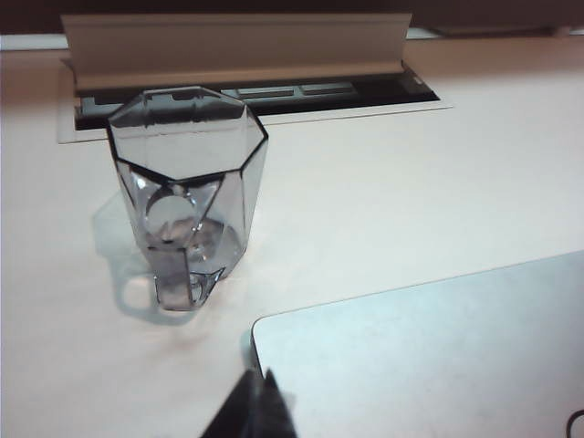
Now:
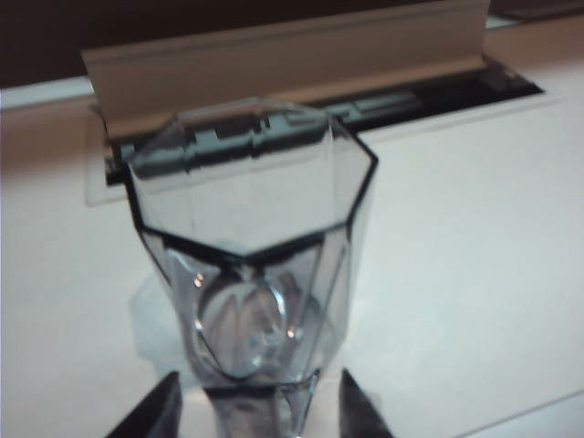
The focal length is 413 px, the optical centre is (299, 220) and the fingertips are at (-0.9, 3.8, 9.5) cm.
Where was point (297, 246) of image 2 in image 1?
[209, 178]
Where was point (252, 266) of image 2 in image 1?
[181, 186]
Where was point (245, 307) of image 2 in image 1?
[175, 209]
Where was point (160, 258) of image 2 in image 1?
[126, 178]
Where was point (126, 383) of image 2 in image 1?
[87, 270]
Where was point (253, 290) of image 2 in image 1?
[180, 200]
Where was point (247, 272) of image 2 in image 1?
[178, 189]
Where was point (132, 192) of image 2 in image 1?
[110, 135]
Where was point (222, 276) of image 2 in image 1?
[162, 190]
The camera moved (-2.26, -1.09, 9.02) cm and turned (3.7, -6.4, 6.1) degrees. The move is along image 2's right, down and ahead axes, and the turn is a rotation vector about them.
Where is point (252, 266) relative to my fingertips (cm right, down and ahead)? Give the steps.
In image 1: (181, 186)
Lens distortion: small
With the camera's turn undone = (181, 186) rotated by (-3.7, 6.4, -6.1) degrees = (228, 223)
Parallax in y = 223 − 266 = -43 px
Pixels from centre = 223 − 220 = 3 px
Depth = (focal length × move down − pixels from centre × move ahead) ÷ parallax = (413 × (-1.09) − 3 × 9.02) ÷ (-43) = (-450.17 − 27.06) ÷ (-43) = -477.23 ÷ (-43) = 11.1 cm
Right of the camera = (x − centre x) × depth ÷ focal length = (252 − 299) × 11.1 ÷ 413 = -1.3 cm
Down from the camera = (y − centre y) × depth ÷ focal length = (266 − 220) × 11.1 ÷ 413 = 1.2 cm
From the fingertips = (right, down, depth) − fingertips = (-1.3, 1.2, 11.1) − (-0.9, 3.8, 9.5) = (-0.4, -2.6, 1.6) cm
Would the fingertips close on that exact spot? no
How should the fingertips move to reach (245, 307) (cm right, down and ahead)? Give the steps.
In image 1: (175, 209)
Lens distortion: small
With the camera's turn undone = (175, 209) rotated by (-3.7, 6.4, -6.1) degrees = (225, 246)
Parallax in y = 246 − 307 = -61 px
Pixels from centre = 246 − 220 = 26 px
Depth = (focal length × move down − pixels from centre × move ahead) ÷ parallax = (413 × (-1.09) − 26 × 9.02) ÷ (-61) = (-450.17 − 234.52) ÷ (-61) = -684.69 ÷ (-61) = 11.2 cm
Right of the camera = (x − centre x) × depth ÷ focal length = (245 − 299) × 11.2 ÷ 413 = -1.5 cm
Down from the camera = (y − centre y) × depth ÷ focal length = (307 − 220) × 11.2 ÷ 413 = 2.4 cm
From the fingertips = (right, down, depth) − fingertips = (-1.5, 2.4, 11.2) − (-0.9, 3.8, 9.5) = (-0.6, -1.4, 1.7) cm
Would the fingertips close on that exact spot? no
